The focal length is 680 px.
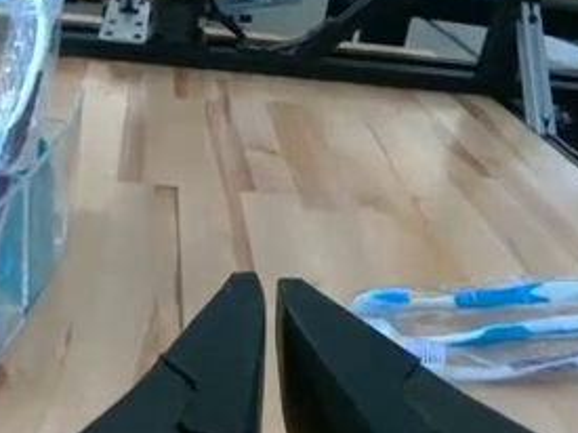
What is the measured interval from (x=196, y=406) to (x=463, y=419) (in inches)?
0.98

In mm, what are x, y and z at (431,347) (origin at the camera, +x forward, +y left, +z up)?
(393, -78, -72)

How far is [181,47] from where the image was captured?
0.75 m

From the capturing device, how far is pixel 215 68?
0.77 metres

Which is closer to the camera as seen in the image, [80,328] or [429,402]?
[429,402]

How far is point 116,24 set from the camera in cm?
74.1

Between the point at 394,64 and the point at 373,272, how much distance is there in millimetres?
433

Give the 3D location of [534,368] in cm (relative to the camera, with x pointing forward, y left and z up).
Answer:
(39.3, -13.2, -8.3)

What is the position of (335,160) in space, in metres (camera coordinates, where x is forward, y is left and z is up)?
(0.601, -0.038, 0.049)

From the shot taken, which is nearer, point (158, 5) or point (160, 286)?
point (160, 286)

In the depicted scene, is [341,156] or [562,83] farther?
[562,83]

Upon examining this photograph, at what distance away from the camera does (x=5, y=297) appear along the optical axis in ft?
1.03

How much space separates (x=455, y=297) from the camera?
17.18 inches

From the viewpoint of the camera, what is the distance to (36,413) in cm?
30.2

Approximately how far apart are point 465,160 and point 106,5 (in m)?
0.42

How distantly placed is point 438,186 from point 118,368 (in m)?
0.34

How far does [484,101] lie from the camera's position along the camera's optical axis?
828 millimetres

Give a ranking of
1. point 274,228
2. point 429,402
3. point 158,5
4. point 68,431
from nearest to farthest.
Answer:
1. point 429,402
2. point 68,431
3. point 274,228
4. point 158,5

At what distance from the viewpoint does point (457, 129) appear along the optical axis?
724 mm

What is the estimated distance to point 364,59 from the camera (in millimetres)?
832

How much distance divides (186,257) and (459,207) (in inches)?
9.43

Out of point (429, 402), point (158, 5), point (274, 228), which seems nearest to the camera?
point (429, 402)

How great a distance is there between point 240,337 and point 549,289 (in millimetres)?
409
